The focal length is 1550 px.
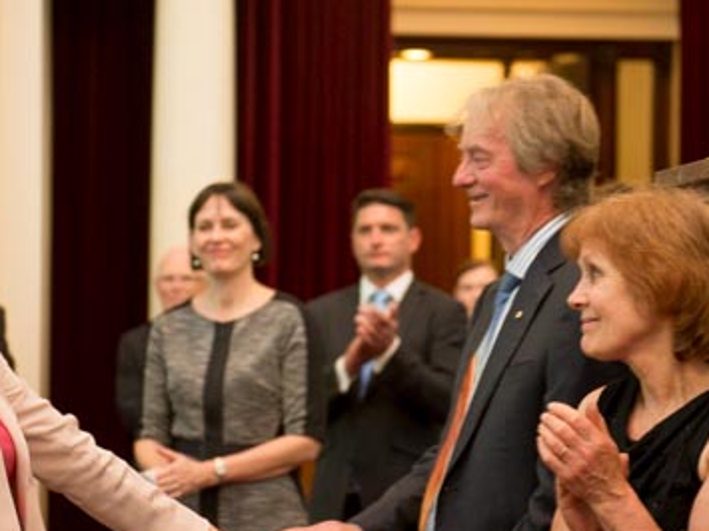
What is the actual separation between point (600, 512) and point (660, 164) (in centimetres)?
786

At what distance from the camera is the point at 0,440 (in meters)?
2.66

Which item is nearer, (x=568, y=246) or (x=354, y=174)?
(x=568, y=246)

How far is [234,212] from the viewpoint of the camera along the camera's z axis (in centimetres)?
456

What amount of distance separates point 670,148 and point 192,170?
12.6ft

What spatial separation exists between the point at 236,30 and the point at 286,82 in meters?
0.36

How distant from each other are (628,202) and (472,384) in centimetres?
67

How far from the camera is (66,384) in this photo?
8014 millimetres

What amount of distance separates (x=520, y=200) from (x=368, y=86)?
5.21 m

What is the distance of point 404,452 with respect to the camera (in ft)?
17.0

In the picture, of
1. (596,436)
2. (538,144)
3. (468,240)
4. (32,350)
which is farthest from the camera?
(468,240)

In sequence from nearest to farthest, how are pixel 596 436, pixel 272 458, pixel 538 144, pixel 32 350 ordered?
pixel 596 436
pixel 538 144
pixel 272 458
pixel 32 350

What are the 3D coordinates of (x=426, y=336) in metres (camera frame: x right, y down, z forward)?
(0.25, 0.25, 5.39)

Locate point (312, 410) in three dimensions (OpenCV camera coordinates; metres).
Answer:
(-0.12, 0.41, 4.43)

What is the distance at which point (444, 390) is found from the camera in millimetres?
5070

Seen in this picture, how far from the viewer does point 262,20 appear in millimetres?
7884

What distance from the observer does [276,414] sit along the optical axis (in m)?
4.43

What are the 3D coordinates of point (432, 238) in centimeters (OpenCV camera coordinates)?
(50, -17, 1000)

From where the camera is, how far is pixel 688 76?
8.31 meters

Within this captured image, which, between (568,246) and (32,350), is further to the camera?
(32,350)

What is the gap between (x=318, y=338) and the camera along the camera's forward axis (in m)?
4.48

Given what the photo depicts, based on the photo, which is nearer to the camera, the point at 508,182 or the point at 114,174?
the point at 508,182

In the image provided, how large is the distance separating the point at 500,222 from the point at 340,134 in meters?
5.18
